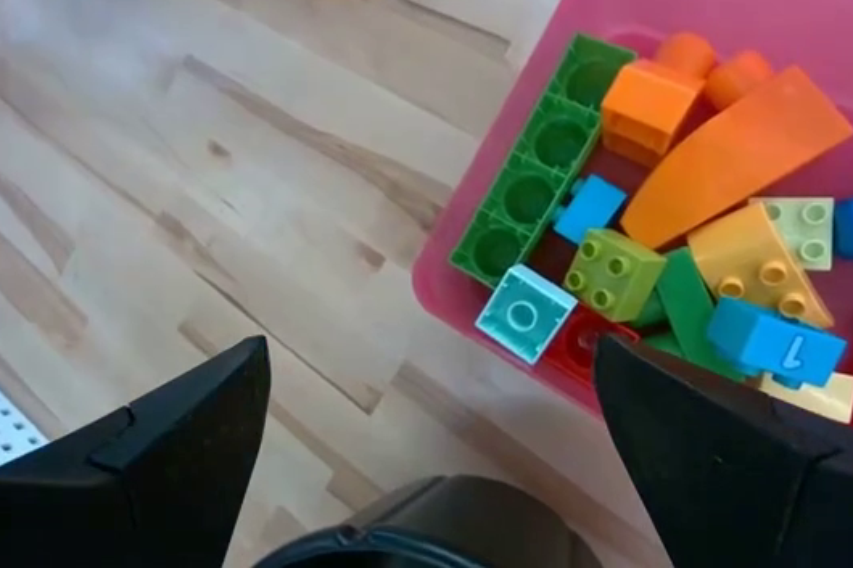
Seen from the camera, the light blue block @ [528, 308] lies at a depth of 23 centimetres.
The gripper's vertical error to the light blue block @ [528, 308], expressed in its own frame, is 4 centimetres down.
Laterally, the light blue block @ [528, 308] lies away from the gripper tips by 5 centimetres to the right.
